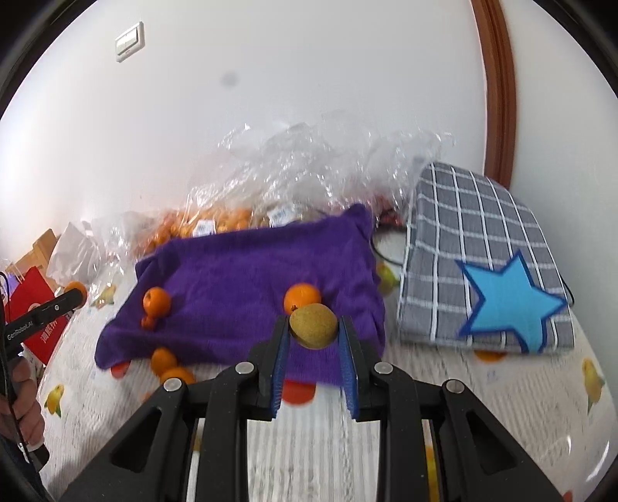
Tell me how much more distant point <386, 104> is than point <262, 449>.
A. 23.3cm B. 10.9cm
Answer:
A. 23.3cm
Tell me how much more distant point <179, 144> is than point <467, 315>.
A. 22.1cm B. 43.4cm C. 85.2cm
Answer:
A. 22.1cm
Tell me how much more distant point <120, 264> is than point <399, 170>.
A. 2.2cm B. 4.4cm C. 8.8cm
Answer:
C. 8.8cm
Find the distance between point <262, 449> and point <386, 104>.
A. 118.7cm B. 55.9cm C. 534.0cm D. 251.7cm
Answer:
B. 55.9cm
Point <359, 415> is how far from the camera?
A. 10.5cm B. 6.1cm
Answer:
B. 6.1cm
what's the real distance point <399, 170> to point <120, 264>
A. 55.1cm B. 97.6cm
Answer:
A. 55.1cm
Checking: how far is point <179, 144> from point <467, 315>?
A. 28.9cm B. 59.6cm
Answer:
B. 59.6cm
